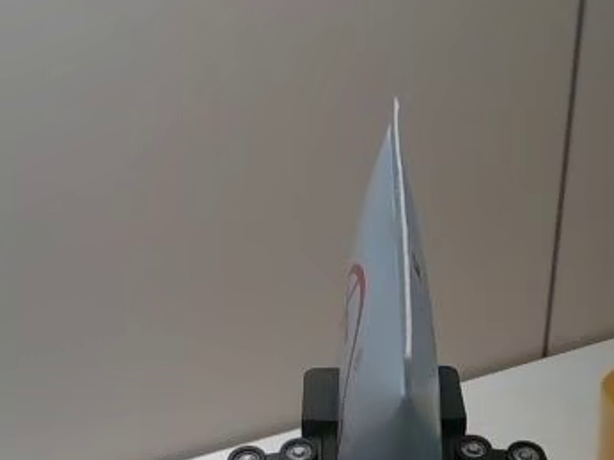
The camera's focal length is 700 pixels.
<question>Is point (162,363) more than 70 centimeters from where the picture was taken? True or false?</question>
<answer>False.</answer>
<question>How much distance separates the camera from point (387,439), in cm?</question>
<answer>12.8 centimeters.</answer>
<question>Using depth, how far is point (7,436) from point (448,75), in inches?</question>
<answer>16.1 inches.</answer>
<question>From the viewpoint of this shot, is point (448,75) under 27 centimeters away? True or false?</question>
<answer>False.</answer>
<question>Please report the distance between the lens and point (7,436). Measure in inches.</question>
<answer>19.7 inches.</answer>
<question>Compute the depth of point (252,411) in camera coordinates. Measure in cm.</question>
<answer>58.2 centimeters.</answer>
